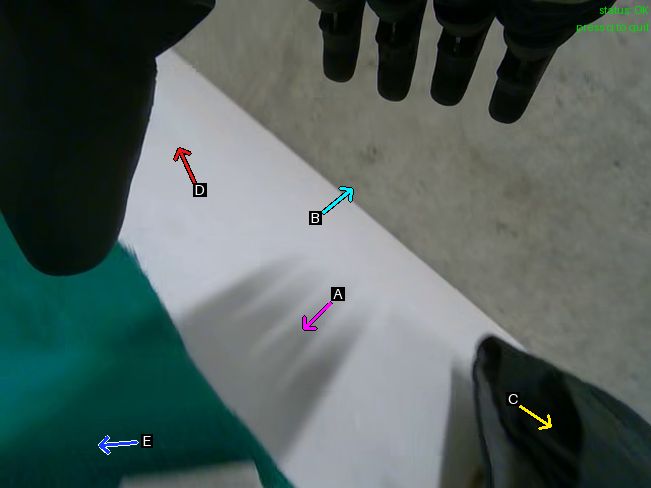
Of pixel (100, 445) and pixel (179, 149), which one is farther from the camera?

pixel (179, 149)

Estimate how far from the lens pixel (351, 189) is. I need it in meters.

about 0.599 meters

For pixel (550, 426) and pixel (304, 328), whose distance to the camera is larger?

pixel (304, 328)

